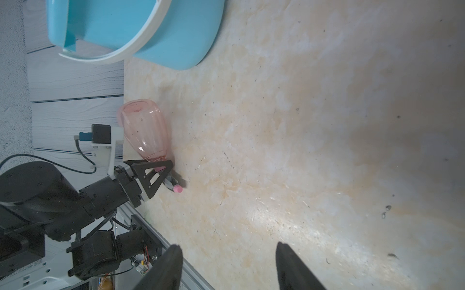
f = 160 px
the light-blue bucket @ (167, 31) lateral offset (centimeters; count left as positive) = +8
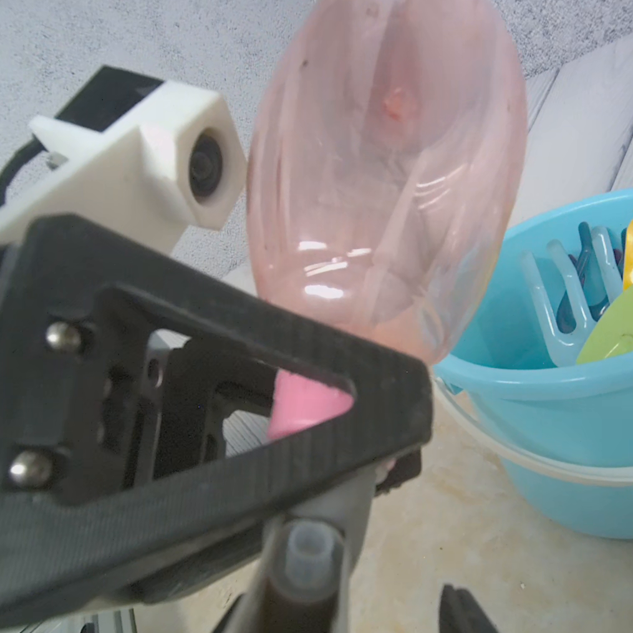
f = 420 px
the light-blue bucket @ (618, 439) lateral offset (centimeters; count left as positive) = -14
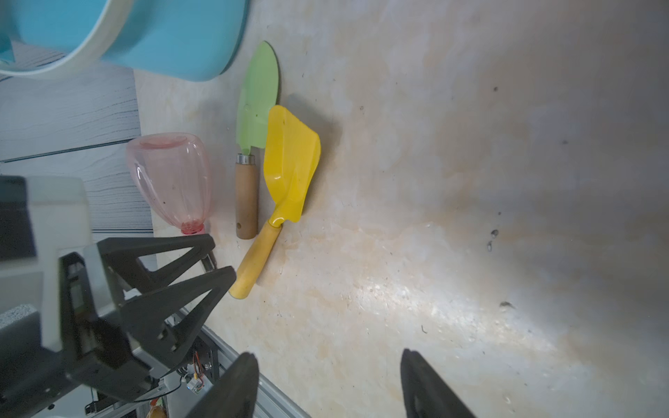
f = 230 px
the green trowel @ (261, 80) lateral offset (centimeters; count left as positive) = +7
